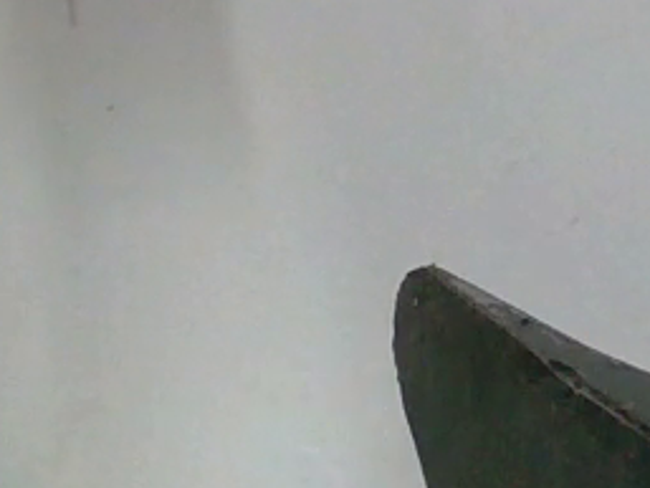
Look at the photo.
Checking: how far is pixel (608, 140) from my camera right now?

278 mm or so.

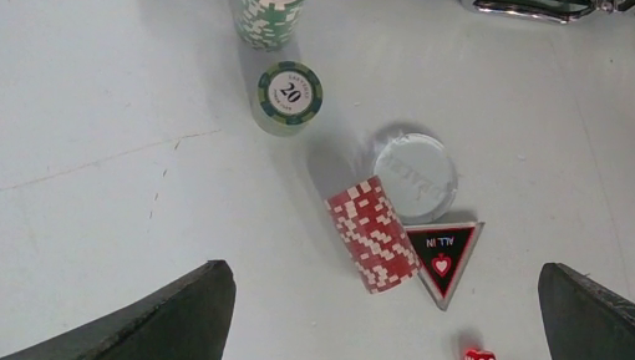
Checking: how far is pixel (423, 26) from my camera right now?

391 mm or so.

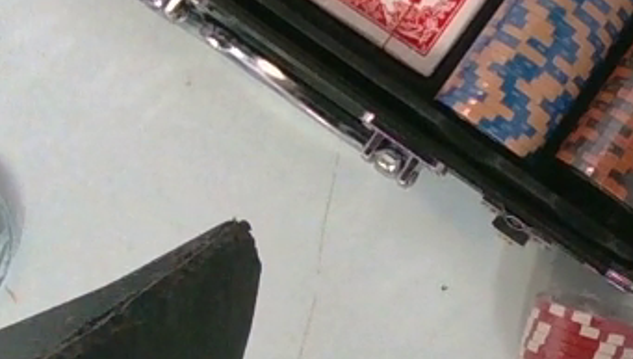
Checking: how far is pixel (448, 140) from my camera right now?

257 mm or so.

